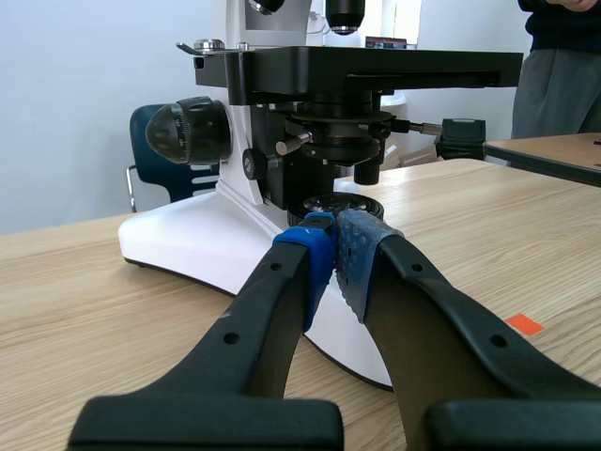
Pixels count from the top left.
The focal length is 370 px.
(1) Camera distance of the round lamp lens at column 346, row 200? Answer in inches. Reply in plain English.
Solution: Along the camera's viewing axis, the round lamp lens at column 346, row 200 is 9.9 inches out.
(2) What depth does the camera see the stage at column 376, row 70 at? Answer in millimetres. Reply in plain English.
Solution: Relative to the camera, the stage at column 376, row 70 sits at a depth of 147 millimetres.
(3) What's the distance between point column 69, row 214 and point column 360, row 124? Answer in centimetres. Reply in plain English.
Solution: The segment joining point column 69, row 214 and point column 360, row 124 has a length of 107.3 centimetres.
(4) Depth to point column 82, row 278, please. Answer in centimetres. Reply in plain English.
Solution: Measured from the camera, point column 82, row 278 is 32.8 centimetres away.
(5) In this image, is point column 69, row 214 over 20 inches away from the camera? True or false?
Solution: True
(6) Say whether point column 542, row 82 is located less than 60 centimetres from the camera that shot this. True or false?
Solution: False
